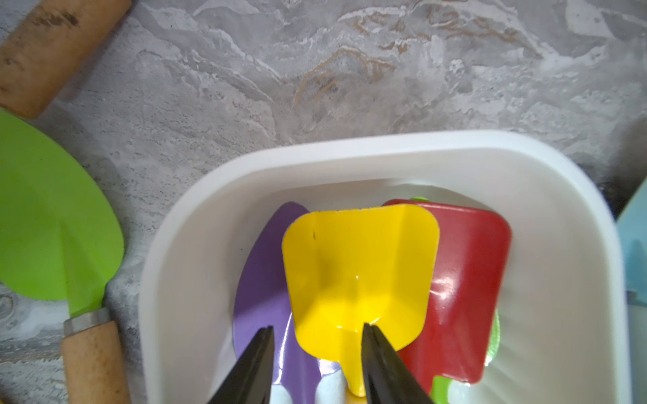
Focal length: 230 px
Q1. In tool terms, how much left/right and up/down until the tool tip points at the red shovel at x=448, y=352 (inches)?
A1. 2.8 inches to the right; 1.3 inches down

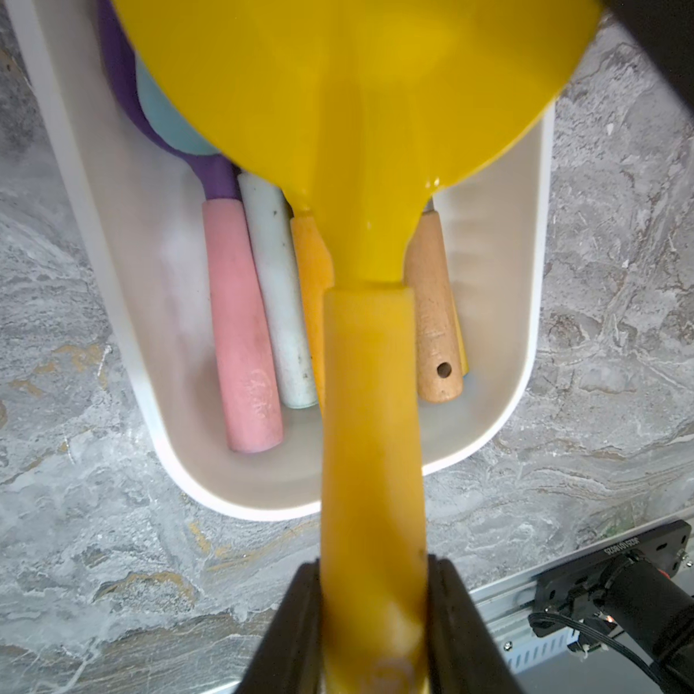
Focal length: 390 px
Q2. In tool terms, how much left/right and up/down until the tool tip points at the white storage box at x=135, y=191 (inches)?
A2. 3.7 inches to the left; 2.9 inches up

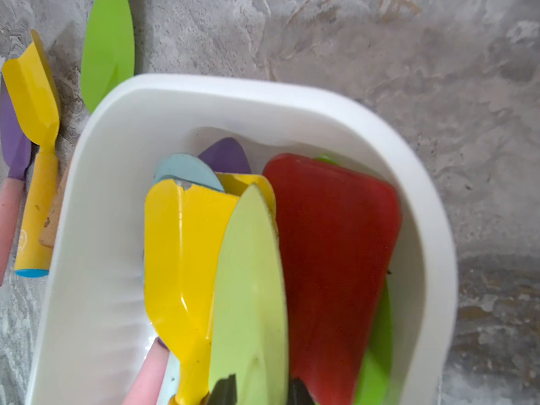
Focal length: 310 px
Q3. In tool terms, how much left/right and up/down until the tool tip points at the light green blade at x=109, y=43 (inches)?
A3. 4.7 inches to the left; 3.7 inches up

